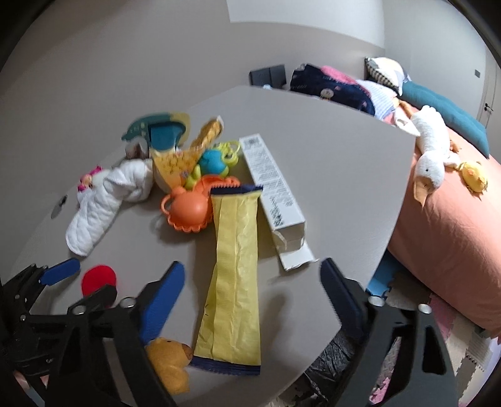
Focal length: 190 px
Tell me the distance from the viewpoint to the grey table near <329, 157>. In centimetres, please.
About 22.4 cm from the camera.
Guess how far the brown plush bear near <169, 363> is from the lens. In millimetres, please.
Approximately 85 mm.
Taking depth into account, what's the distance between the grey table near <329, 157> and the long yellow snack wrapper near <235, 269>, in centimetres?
The distance is about 18.5 cm.
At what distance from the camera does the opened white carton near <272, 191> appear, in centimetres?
Around 16.2 cm.
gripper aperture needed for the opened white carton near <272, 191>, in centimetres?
My estimate is 2.8 cm.
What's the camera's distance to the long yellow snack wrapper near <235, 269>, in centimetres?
Depth: 12.1 cm.
